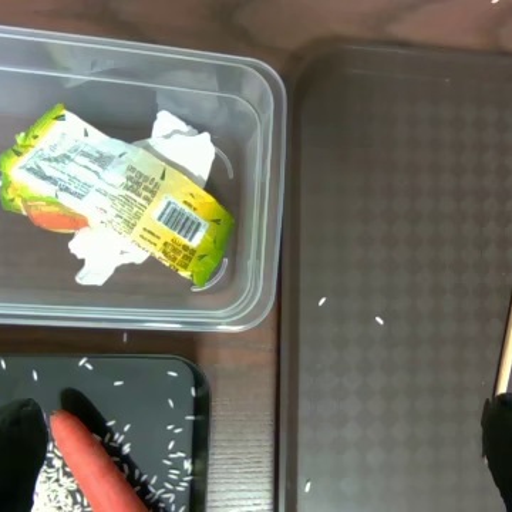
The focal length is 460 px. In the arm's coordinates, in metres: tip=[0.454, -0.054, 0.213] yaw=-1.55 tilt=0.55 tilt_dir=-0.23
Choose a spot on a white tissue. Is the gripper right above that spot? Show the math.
White tissue: at (98, 246)
Where the gripper would land: (213, 331)
Error right in the image ~ -0.073 m
Error up in the image ~ 0.055 m
Image right, in the arm's axes = (cos(yaw), sin(yaw)) = (cos(-1.55), sin(-1.55)) = (0.021, -1.000)
Image up, in the arm's axes = (-sin(yaw), cos(yaw)) = (1.000, 0.021)
Move = error right * image right + error up * image up = -0.073 * (0.021, -1.000) + 0.055 * (1.000, 0.021) = (0.053, 0.074) m
Goal = tip + move = (0.454, -0.054) + (0.053, 0.074) = (0.507, 0.020) m
Distance to move = sqrt(0.053**2 + 0.074**2) = 0.091 m
Lined up (within 0.02 m)? 0.091 >= 0.02, so no
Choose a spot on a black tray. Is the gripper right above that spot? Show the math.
Black tray: at (421, 121)
Where the gripper would land: (213, 331)
Error right in the image ~ 0.149 m
Error up in the image ~ 0.152 m
Image right, in the arm's axes = (cos(yaw), sin(yaw)) = (cos(-1.55), sin(-1.55)) = (0.021, -1.000)
Image up, in the arm's axes = (-sin(yaw), cos(yaw)) = (1.000, 0.021)
Move = error right * image right + error up * image up = 0.149 * (0.021, -1.000) + 0.152 * (1.000, 0.021) = (0.155, -0.146) m
Goal = tip + move = (0.454, -0.054) + (0.155, -0.146) = (0.609, -0.200) m
Distance to move = sqrt(0.155**2 + (-0.146)**2) = 0.213 m
Lined up (within 0.02 m)? 0.213 >= 0.02, so no
